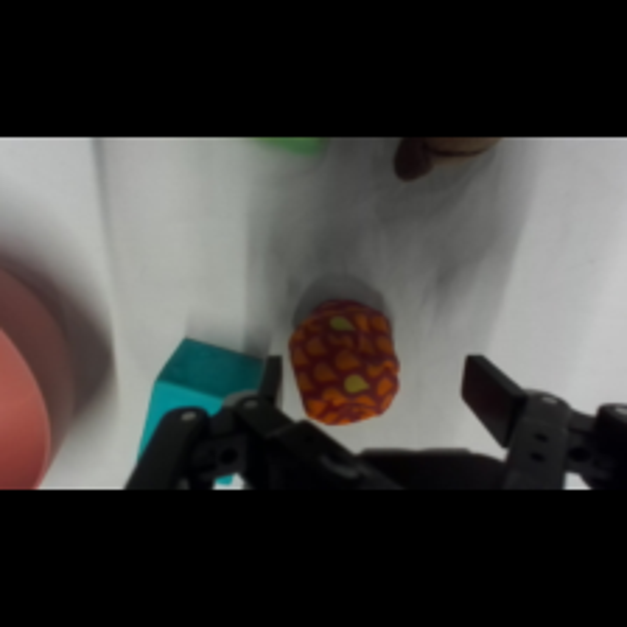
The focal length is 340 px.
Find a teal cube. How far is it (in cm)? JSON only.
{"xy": [205, 379], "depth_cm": 18.4}
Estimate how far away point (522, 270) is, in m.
0.206
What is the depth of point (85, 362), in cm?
21.9
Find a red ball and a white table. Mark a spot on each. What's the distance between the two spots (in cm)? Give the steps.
Red ball: at (345, 362), depth ≈ 17.0 cm
White table: at (197, 239), depth ≈ 19.5 cm
Gap in the image plane ≈ 10.7 cm
Depth gap = 19.5 − 17.0 = 2.5 cm
Total distance = √(gap in the image plane² + depth gap²) = √(10.7² + 2.5²) = 11.0 cm
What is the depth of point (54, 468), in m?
0.248
